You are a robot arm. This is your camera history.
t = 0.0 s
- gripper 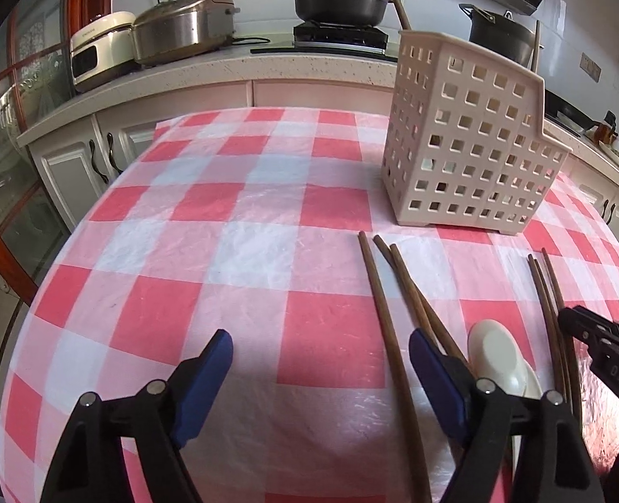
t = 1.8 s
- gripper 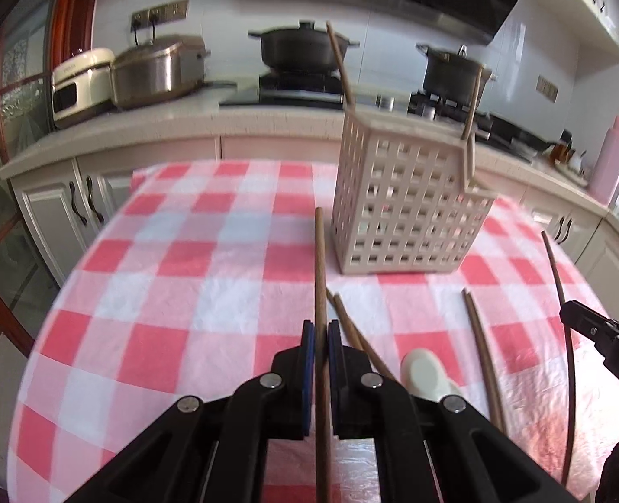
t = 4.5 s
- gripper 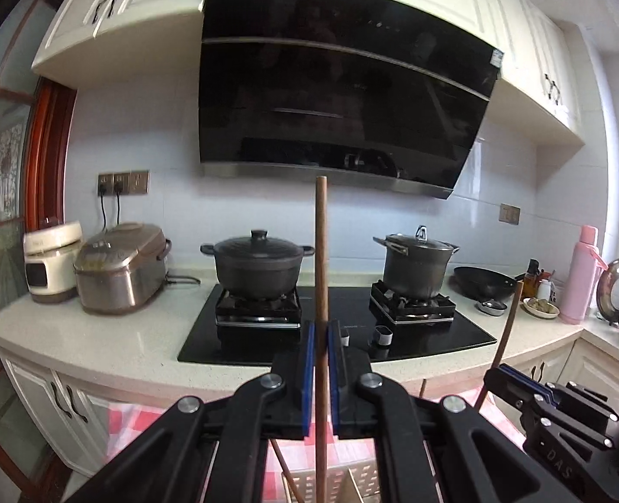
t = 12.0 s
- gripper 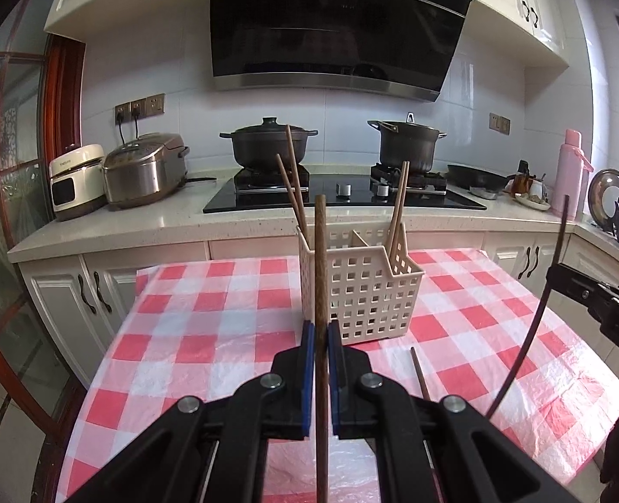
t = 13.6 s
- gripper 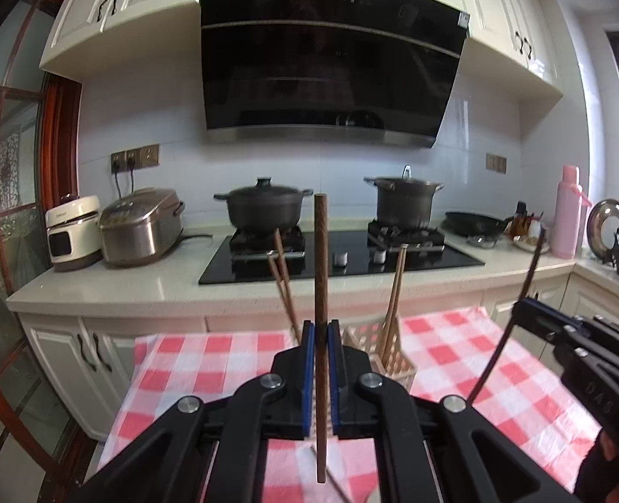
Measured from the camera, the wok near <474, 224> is 96.5 centimetres away.
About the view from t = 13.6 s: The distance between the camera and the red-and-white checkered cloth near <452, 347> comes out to 47.8 centimetres.
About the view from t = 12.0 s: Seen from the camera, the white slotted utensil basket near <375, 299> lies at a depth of 31.5 centimetres.
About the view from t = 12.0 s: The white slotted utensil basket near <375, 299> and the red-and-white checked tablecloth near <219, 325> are 23.4 centimetres apart.
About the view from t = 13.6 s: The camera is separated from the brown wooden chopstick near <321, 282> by 13.7 centimetres.
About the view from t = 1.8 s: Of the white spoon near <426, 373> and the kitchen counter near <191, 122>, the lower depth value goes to the white spoon.
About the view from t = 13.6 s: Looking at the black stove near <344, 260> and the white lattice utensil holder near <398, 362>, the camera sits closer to the white lattice utensil holder.
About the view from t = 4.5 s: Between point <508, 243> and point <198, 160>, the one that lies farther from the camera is point <508, 243>.
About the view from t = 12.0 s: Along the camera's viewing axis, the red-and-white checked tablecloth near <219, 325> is 38.0 centimetres out.
